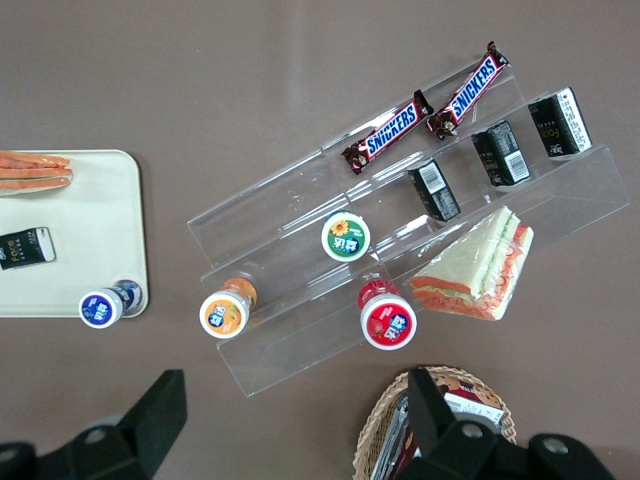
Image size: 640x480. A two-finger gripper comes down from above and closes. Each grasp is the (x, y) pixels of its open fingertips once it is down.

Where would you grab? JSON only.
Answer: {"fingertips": [[104, 332], [120, 277]]}

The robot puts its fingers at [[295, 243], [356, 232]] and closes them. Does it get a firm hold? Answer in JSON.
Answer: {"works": false, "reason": "finger_hits_object"}

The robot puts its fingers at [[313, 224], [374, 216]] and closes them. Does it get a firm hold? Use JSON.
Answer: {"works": true}

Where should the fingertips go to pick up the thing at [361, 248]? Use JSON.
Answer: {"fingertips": [[314, 242], [375, 226]]}

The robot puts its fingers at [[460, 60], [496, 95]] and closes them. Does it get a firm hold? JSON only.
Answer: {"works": true}

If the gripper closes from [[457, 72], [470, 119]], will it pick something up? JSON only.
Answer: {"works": false, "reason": "blocked"}

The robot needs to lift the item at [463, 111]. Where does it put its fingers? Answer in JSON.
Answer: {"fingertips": [[449, 85], [477, 108]]}

